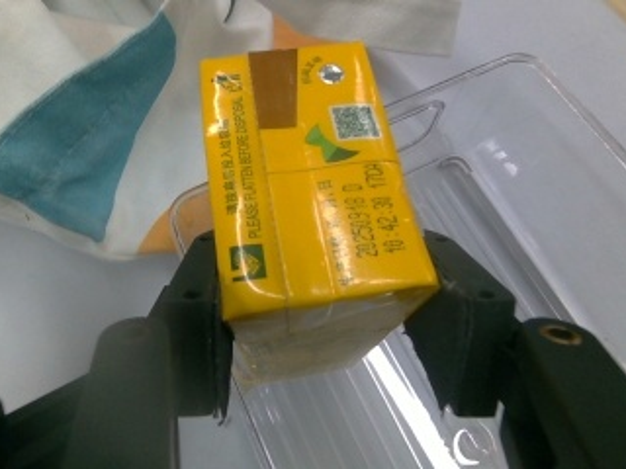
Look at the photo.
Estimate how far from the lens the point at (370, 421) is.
approx. 0.198 m
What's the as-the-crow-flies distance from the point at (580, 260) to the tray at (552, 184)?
approx. 0.044 m
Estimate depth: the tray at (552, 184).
approx. 0.246 m
